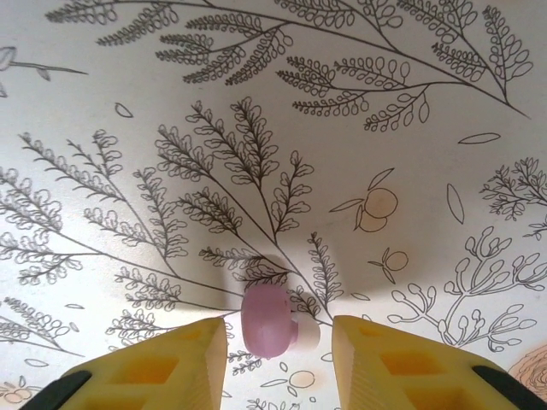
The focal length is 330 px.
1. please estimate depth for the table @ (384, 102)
about 0.080 m
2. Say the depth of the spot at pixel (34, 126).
about 0.076 m
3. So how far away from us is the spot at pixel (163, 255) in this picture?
about 0.093 m
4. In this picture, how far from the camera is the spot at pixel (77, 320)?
about 0.099 m
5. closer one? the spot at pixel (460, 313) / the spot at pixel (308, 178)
the spot at pixel (308, 178)
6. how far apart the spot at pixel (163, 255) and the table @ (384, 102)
about 0.070 m
